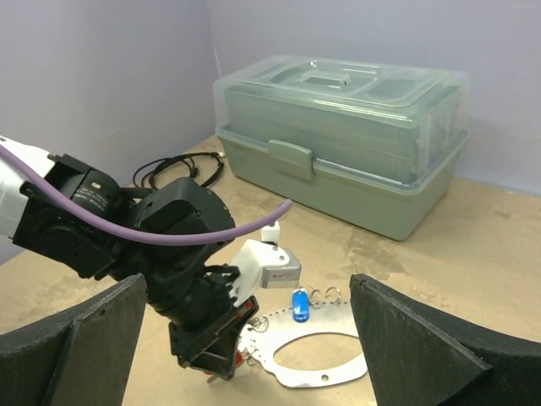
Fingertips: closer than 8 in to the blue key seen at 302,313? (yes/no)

No.

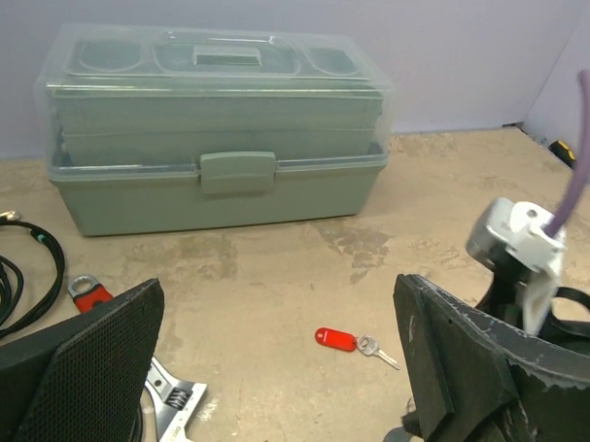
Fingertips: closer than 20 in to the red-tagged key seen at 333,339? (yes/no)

Yes.

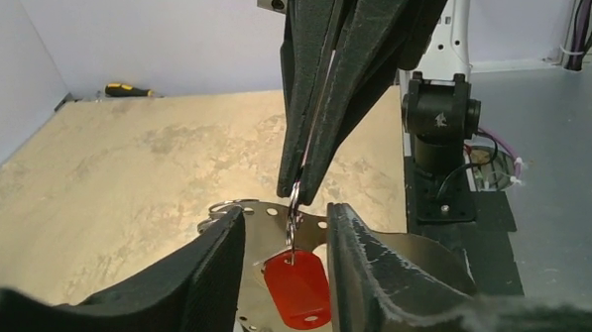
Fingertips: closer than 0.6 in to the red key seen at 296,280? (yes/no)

No.

